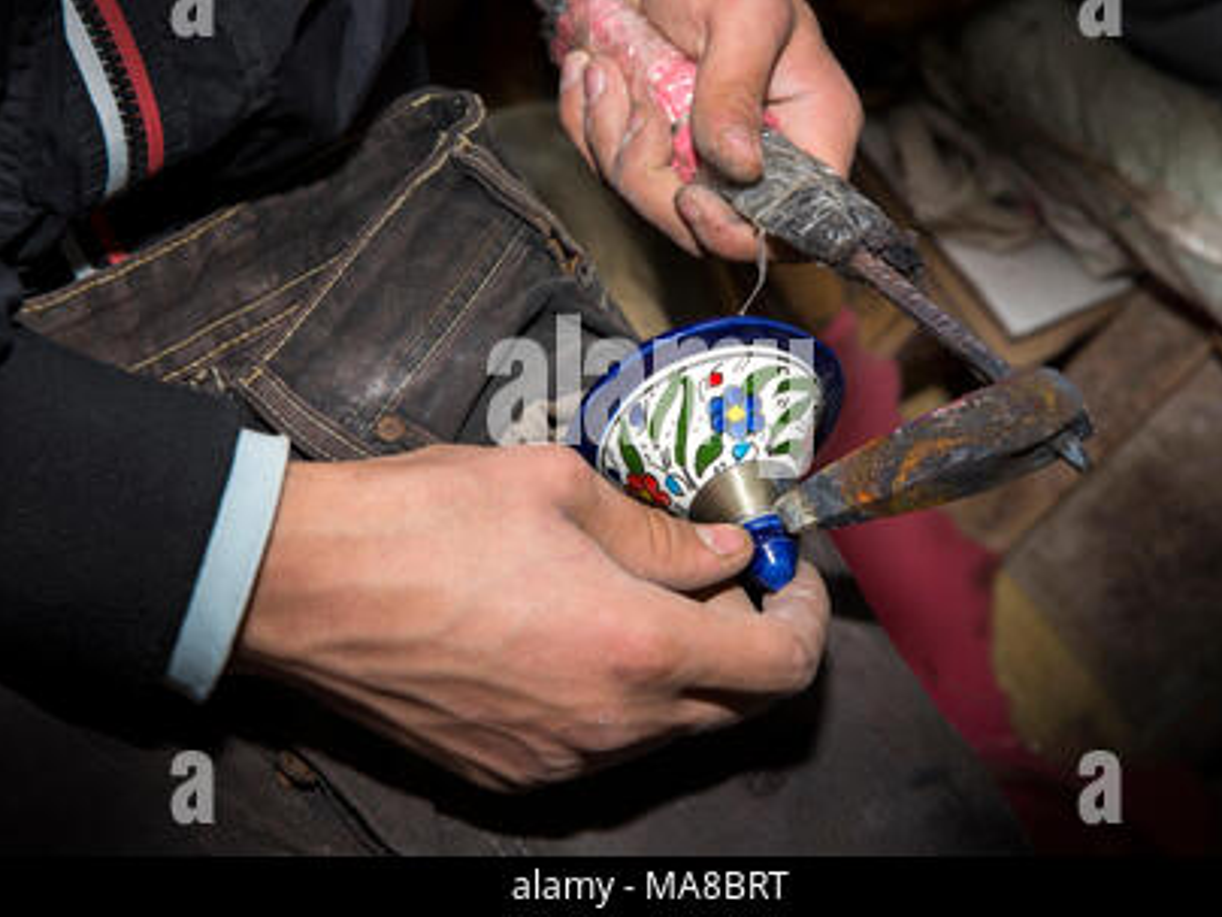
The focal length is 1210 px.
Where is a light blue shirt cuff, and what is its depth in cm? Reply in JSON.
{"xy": [228, 564], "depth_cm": 31.5}
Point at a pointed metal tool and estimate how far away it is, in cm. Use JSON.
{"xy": [945, 455], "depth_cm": 34.7}
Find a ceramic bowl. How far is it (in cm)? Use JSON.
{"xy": [718, 425], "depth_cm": 39.6}
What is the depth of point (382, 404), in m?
0.42
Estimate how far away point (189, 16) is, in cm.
36.7
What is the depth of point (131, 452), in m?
0.31
